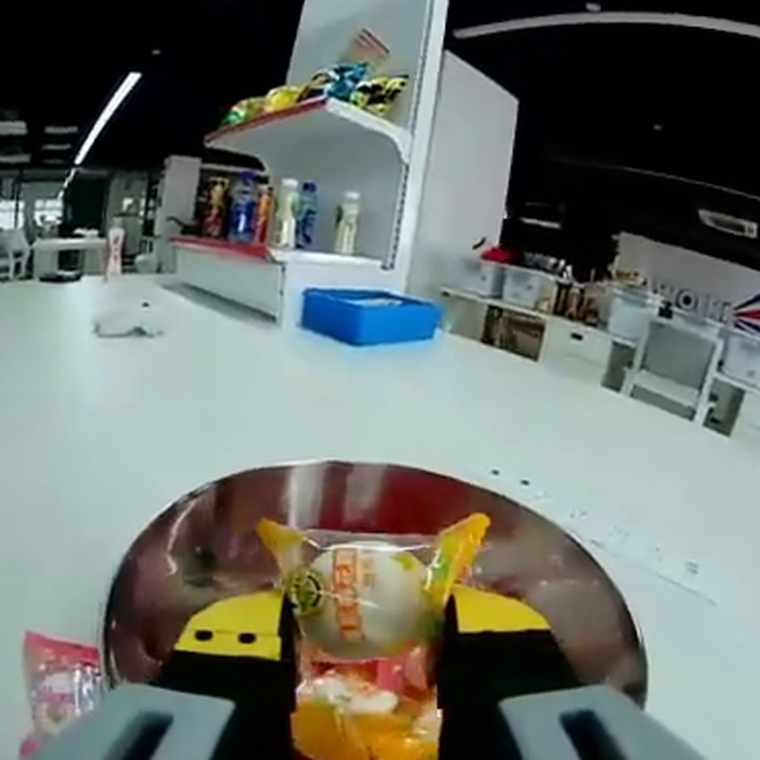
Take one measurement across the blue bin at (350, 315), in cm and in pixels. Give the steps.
Real span ≈ 31.5 cm
Opposite edges: (303, 315), (438, 320)
Span in pixels = sqrt((438 - 303)^2 + (320 - 315)^2) = 135 px
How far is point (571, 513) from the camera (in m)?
0.360
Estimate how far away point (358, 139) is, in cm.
100.7
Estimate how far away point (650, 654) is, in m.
0.192
